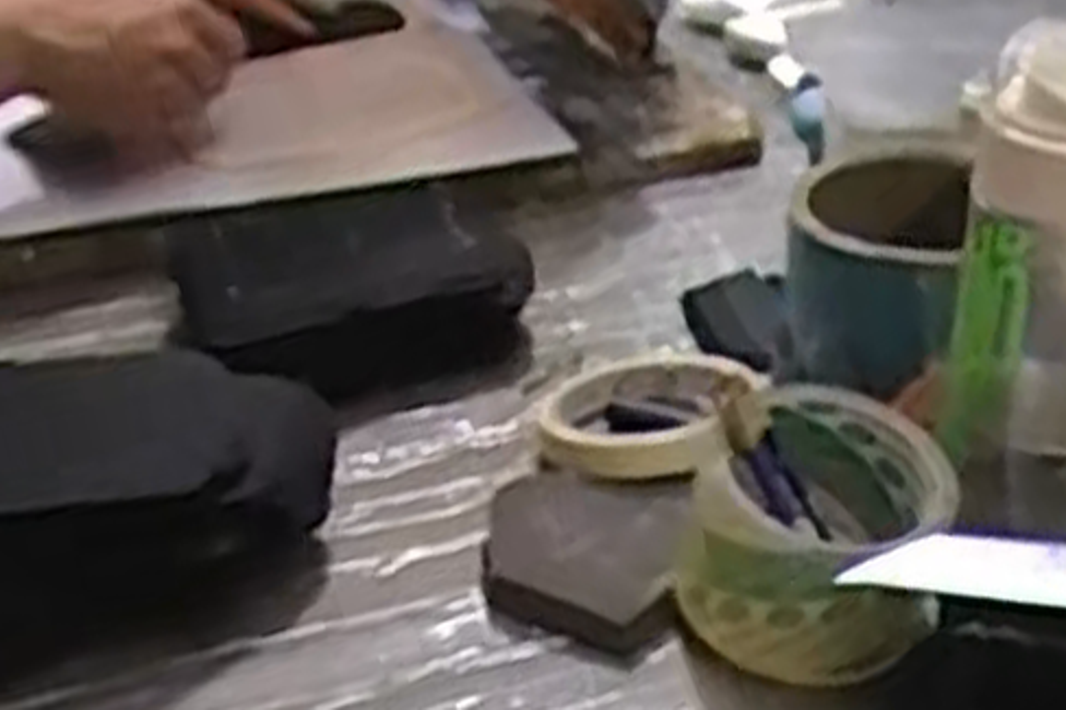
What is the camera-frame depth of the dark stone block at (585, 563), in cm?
64.5
